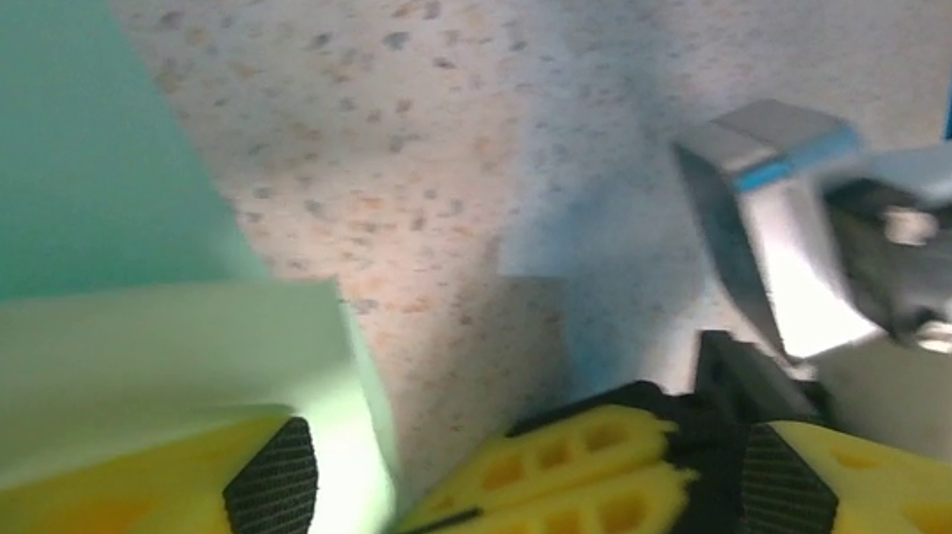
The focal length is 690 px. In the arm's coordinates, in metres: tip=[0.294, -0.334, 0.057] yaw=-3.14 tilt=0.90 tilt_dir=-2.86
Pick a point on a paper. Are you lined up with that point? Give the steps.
Paper: at (64, 380)
Where the gripper would land if lowered straight down: (330, 349)
Offset right in the picture ~ -0.041 m
Offset up in the picture ~ 0.013 m, ignoring height (the point only appears below the landing spot because of the viewpoint)
Picture right, in the arm's axes = (cos(yaw), sin(yaw)) = (cos(-3.14), sin(-3.14)) = (-1.000, -0.002)
Picture up, in the arm's axes = (-sin(yaw), cos(yaw)) = (0.002, -1.000)
Move = offset right * picture right + offset up * picture up = -0.041 * (-1.000, -0.002) + 0.013 * (0.002, -1.000) = (0.041, -0.013) m
New position = tip + move = (0.294, -0.334) + (0.041, -0.013) = (0.335, -0.347) m
Distance to move = sqrt(0.041**2 + (-0.013)**2) = 0.043 m
Lined up (within 0.02 m)? 0.043 >= 0.02, so no
